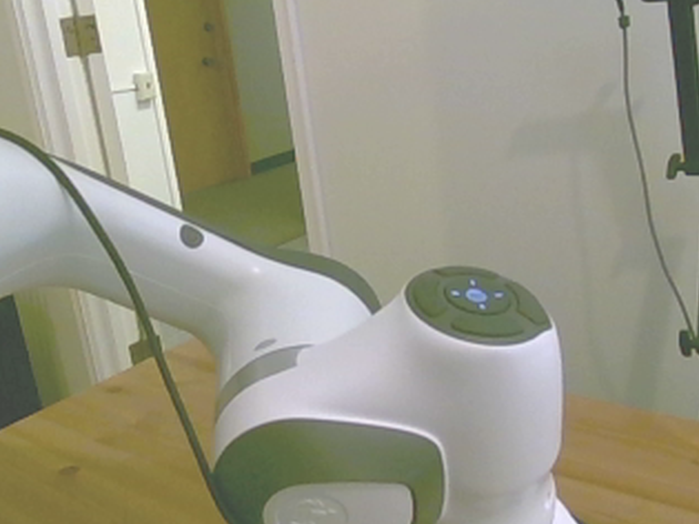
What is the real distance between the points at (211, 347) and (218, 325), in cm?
1.8
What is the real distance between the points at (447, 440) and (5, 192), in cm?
22.5
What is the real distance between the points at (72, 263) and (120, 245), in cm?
2.6
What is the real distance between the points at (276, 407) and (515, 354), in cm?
11.2
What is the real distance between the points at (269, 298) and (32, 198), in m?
0.143
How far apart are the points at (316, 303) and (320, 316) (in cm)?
1.3
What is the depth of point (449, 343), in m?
0.388
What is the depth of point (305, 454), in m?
0.389
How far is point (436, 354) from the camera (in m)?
0.391
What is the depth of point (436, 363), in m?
0.391
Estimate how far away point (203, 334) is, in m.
0.504
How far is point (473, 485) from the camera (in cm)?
41.4
